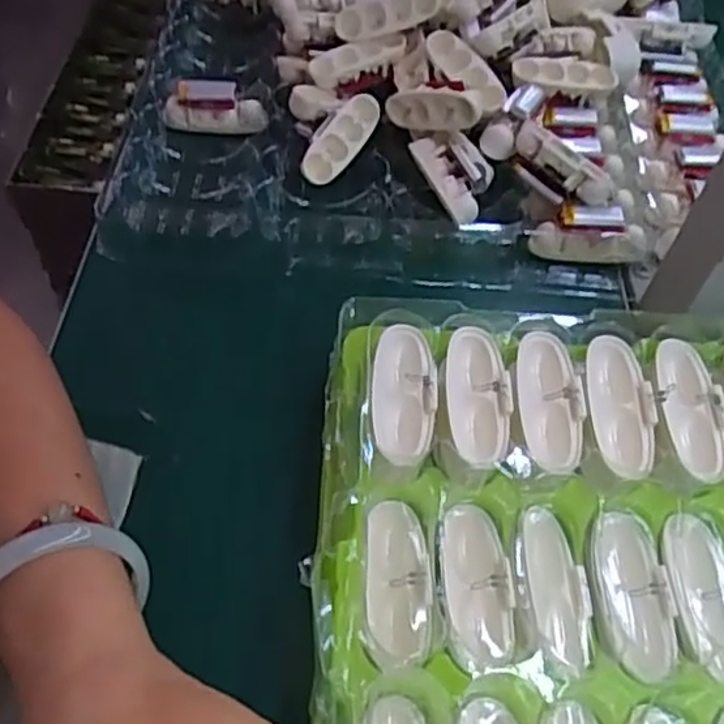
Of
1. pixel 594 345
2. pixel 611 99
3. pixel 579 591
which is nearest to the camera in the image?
pixel 579 591

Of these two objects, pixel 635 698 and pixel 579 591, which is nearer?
pixel 635 698

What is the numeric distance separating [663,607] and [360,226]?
242 millimetres

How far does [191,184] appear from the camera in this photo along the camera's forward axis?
446mm

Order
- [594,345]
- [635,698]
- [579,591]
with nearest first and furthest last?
[635,698], [579,591], [594,345]

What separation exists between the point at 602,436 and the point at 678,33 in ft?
1.086

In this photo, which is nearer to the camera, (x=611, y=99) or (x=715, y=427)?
(x=715, y=427)

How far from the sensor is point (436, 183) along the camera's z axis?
1.400 feet

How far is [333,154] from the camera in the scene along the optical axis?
44.4 cm

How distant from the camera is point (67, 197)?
1.171 m

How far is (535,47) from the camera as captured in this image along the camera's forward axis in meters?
0.474

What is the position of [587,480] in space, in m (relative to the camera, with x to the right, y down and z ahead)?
(0.094, 0.048, 0.320)

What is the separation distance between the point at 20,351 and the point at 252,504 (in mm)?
129

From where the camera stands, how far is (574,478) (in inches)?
12.59

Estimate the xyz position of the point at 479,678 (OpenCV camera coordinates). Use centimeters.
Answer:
(4.2, 11.3, 27.9)

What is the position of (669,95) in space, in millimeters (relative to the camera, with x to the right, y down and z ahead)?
(202, -175, 495)

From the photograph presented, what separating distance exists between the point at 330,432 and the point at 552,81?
0.892 ft

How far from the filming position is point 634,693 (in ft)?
0.924

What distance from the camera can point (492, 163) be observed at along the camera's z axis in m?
0.441

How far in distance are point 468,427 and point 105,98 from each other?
4.047 feet

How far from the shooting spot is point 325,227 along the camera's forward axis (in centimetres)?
42.6

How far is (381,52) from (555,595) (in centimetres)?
32.7
